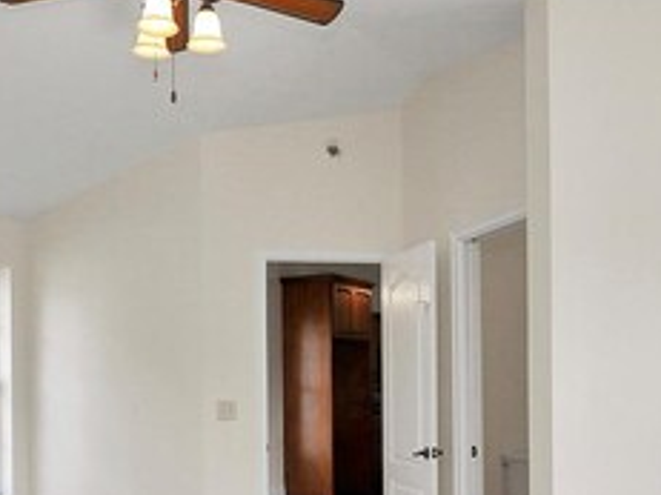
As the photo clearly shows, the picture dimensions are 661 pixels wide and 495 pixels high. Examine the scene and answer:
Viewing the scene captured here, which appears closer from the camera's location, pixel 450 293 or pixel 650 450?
pixel 650 450

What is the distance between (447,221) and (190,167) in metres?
1.55

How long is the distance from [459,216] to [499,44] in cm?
86

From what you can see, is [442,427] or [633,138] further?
[442,427]

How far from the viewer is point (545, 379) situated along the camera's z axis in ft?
11.2

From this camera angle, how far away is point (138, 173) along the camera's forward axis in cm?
548

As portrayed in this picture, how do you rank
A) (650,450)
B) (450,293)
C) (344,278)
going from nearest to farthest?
(650,450) < (450,293) < (344,278)

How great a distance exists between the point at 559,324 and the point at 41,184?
3.34 m

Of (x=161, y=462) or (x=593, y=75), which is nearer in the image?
(x=593, y=75)

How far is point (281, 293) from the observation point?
9011 millimetres

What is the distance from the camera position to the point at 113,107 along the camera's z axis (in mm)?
4782

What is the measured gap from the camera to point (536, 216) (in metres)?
3.57

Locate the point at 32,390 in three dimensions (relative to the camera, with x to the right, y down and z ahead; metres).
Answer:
(-1.95, 0.94, 5.69)

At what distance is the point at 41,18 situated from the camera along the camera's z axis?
390 cm

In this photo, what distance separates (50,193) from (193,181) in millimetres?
944

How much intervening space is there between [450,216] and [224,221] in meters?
1.32

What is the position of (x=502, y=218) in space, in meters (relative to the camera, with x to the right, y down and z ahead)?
(0.81, -0.12, 4.40)

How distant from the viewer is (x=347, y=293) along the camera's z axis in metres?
9.15

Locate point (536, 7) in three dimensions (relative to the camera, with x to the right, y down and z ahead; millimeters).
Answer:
(785, -904, 3656)

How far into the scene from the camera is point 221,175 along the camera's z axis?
17.5 ft

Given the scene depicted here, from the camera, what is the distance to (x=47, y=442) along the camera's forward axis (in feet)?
18.3

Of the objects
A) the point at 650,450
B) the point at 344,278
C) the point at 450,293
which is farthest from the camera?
the point at 344,278

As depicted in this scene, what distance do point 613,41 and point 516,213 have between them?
1.00 m
